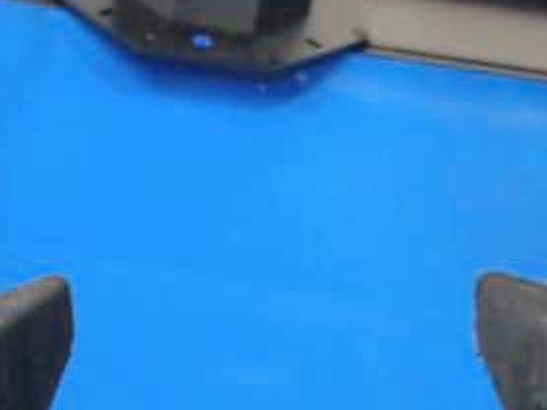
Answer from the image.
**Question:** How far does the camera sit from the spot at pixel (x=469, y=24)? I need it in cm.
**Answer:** 87.4 centimetres

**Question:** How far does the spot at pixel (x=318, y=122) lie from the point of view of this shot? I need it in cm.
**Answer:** 74.3 centimetres

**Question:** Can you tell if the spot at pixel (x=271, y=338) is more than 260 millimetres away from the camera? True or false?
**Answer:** true

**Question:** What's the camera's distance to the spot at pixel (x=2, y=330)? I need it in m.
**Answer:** 0.129 metres

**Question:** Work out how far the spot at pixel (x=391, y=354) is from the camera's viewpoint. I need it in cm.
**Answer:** 59.4 centimetres

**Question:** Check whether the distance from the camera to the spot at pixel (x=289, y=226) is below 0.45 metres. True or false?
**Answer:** false

